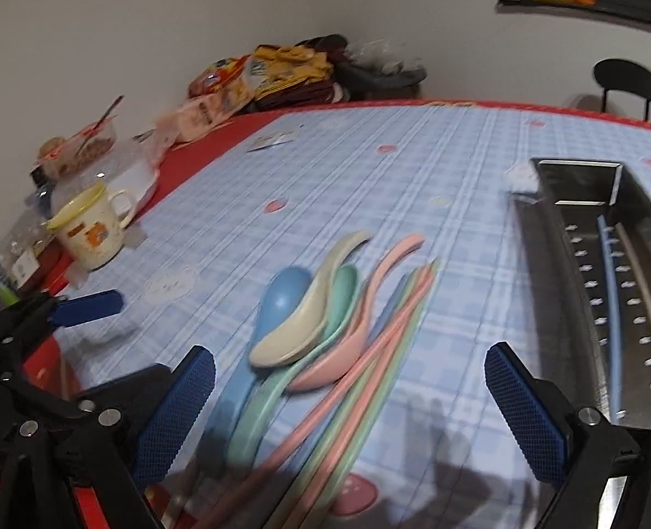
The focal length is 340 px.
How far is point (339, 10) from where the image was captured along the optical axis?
1078 mm

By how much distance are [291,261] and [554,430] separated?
0.242 metres

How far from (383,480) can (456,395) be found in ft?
0.194

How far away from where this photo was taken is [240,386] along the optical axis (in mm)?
177

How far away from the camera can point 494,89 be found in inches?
39.84

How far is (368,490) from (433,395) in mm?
61

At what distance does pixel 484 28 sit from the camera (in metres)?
0.878

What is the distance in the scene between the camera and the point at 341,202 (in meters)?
0.333

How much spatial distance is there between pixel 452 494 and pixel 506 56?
1.301m

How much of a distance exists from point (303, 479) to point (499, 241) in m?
0.212

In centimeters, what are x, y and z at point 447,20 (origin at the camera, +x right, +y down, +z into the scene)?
(43.3, -88.9, 92.4)

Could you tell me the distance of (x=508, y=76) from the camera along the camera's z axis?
3.119ft

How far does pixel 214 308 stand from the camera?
26.2cm

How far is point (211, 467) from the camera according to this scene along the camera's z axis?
0.157m

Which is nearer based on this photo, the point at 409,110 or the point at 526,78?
the point at 409,110

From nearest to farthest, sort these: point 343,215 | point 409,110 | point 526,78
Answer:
1. point 343,215
2. point 409,110
3. point 526,78

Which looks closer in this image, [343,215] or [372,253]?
[372,253]

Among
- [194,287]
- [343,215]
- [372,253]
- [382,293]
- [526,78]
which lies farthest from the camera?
[526,78]

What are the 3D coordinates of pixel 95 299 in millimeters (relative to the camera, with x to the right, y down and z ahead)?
(-168, 27, 202)

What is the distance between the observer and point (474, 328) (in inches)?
7.34

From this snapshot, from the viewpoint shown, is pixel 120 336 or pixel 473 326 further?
pixel 120 336

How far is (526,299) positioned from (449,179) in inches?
6.65

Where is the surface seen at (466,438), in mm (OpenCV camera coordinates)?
(68, 87, 140)
